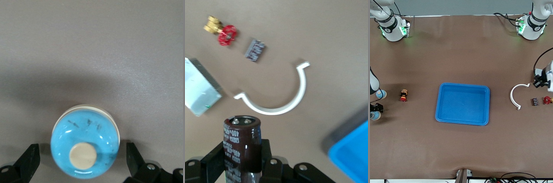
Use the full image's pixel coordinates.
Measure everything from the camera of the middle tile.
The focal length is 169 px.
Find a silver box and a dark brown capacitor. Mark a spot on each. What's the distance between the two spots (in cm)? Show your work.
Silver box: pixel (193, 86), depth ~ 43.3 cm
Dark brown capacitor: pixel (241, 143), depth ~ 12.1 cm
Offset across the image ~ 15.6 cm
Depth offset = 43.3 - 12.1 = 31.2 cm
Straight-line distance = sqrt(offset across the image**2 + depth offset**2) = sqrt(15.6**2 + 31.2**2) = 34.9 cm
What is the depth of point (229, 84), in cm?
45.2
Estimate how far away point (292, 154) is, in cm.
48.0
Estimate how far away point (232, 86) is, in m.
0.452
